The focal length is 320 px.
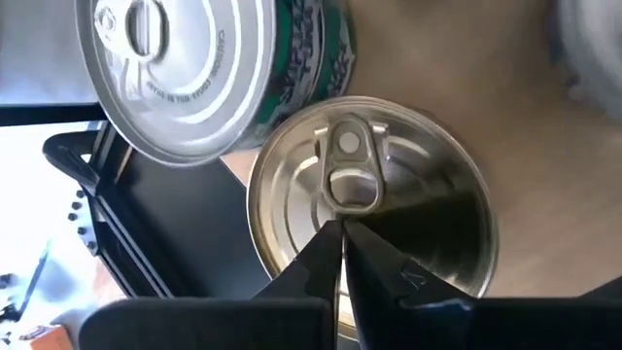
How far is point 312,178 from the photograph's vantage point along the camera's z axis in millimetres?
107

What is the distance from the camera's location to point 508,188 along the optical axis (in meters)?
0.12

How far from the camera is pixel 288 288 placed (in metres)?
0.06

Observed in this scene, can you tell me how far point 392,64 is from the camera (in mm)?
127

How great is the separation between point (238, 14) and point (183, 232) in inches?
9.92

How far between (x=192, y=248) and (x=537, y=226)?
0.887ft

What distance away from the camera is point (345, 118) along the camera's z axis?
0.10 m

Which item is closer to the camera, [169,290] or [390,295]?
[390,295]

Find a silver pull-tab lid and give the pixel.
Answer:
(374, 228)

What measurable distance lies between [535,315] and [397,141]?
6.6 centimetres

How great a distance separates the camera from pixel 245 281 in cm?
27.1

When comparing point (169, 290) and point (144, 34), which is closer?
point (144, 34)

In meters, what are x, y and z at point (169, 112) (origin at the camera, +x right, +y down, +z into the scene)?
(-0.051, -0.023, 0.111)

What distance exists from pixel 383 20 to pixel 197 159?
0.293 feet

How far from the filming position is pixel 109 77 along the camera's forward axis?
12.0 centimetres

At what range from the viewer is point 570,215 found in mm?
110

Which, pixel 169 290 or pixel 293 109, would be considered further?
pixel 169 290

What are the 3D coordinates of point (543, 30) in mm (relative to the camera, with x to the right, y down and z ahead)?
(75, -48, 101)

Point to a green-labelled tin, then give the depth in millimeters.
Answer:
(210, 72), 97 millimeters
